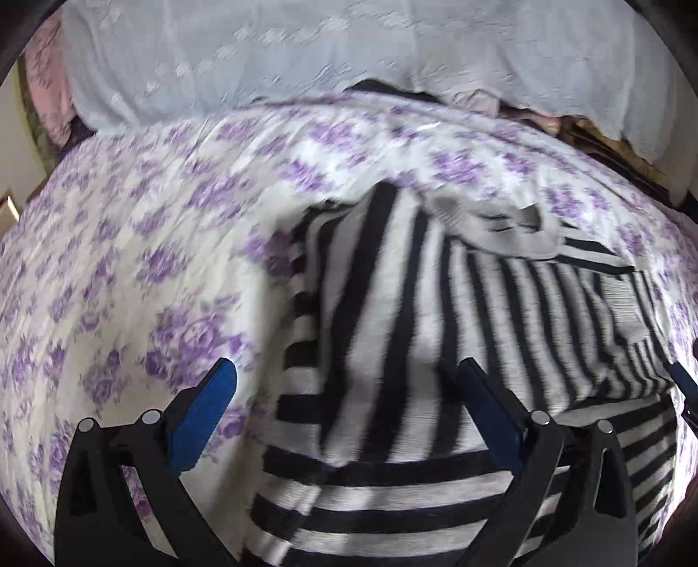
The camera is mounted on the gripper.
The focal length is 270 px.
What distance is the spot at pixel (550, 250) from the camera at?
About 20.4 centimetres.

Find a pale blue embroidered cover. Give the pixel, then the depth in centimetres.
(306, 57), 36.6 centimetres

